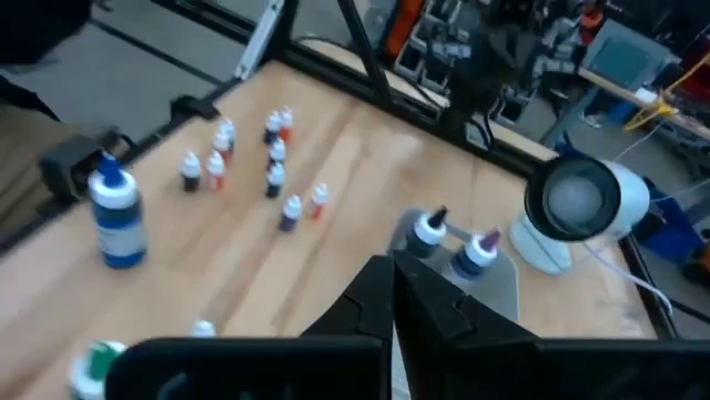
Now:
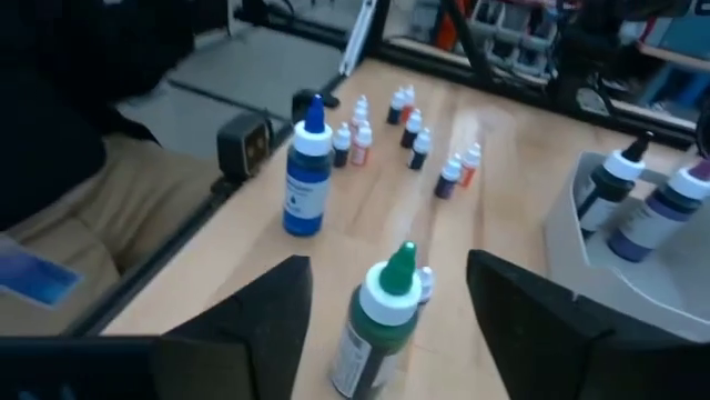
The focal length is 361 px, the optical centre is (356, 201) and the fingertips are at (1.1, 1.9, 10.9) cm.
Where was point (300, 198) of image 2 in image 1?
[107, 240]
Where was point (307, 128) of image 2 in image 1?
[106, 183]
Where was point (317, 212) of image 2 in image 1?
[133, 250]
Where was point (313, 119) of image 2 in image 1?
[111, 176]
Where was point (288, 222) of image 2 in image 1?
[105, 255]
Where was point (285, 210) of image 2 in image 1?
[99, 246]
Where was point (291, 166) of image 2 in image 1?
[94, 213]
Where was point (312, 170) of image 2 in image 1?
[115, 219]
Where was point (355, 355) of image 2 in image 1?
out of view
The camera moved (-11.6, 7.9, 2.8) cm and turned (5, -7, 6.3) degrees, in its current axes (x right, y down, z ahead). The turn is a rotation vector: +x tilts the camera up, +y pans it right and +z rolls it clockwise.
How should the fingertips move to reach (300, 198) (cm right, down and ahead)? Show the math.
In image 1: (107, 240)
Lens distortion: small
Corrected for the turn = (107, 240) rotated by (-5, 7, -6.3) degrees = (171, 292)
Shift in x = 171 − 300 = -129 px
Pixels from centre = 171 − 356 = -185 px
Depth = (focal length × move right − pixels from centre × move ahead) ÷ shift = (361 × (-11.6) − (-185) × 2.8) ÷ (-129) = (-4187.6 − (-518)) ÷ (-129) = -3669.6 ÷ (-129) = 28.4 cm
Right of the camera = (x − centre x) × depth ÷ focal length = (300 − 356) × 28.4 ÷ 361 = -4.4 cm
Down from the camera = (y − centre y) × depth ÷ focal length = (198 − 201) × 28.4 ÷ 361 = -0.2 cm
Offset = (right, down, depth) − fingertips = (-4.4, -0.2, 28.4) − (1.1, 1.9, 10.9) = (-5.5, -2.1, 17.5) cm
Between the fingers? no
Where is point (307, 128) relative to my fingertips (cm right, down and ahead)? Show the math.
In image 1: (106, 183)
Lens distortion: small
Corrected for the turn = (106, 183) rotated by (-5, 7, -6.3) degrees = (167, 238)
Shift in x = 167 − 307 = -140 px
Pixels from centre = 167 − 356 = -189 px
Depth = (focal length × move right − pixels from centre × move ahead) ÷ shift = (361 × (-11.6) − (-189) × 2.8) ÷ (-140) = (-4187.6 − (-529.2)) ÷ (-140) = -3658.4 ÷ (-140) = 26.1 cm
Right of the camera = (x − centre x) × depth ÷ focal length = (307 − 356) × 26.1 ÷ 361 = -3.5 cm
Down from the camera = (y − centre y) × depth ÷ focal length = (128 − 201) × 26.1 ÷ 361 = -5.3 cm
Offset = (right, down, depth) − fingertips = (-3.5, -5.3, 26.1) − (1.1, 1.9, 10.9) = (-4.6, -7.2, 15.2) cm
Between the fingers? no
